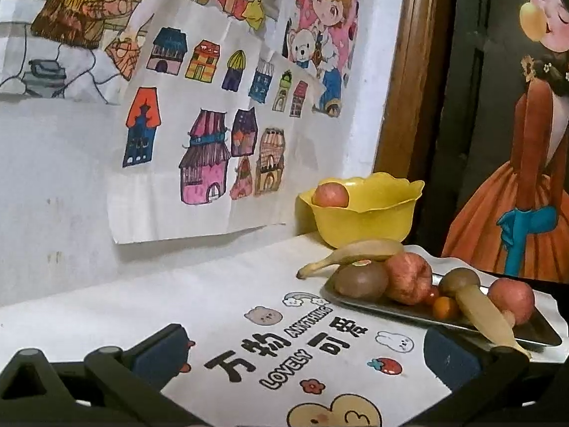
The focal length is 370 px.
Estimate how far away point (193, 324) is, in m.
0.311
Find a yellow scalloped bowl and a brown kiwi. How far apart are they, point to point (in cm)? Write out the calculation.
Yellow scalloped bowl: pixel (373, 210), depth ~ 56.2 cm
Brown kiwi: pixel (362, 280), depth ~ 41.2 cm
Gap in the image plane ~ 9.9 cm
Depth gap = 56.2 - 41.2 = 15.0 cm
Total distance = sqrt(gap in the image plane**2 + depth gap**2) = sqrt(9.9**2 + 15.0**2) = 18.0 cm
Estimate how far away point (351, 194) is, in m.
0.745
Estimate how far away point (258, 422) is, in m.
0.213
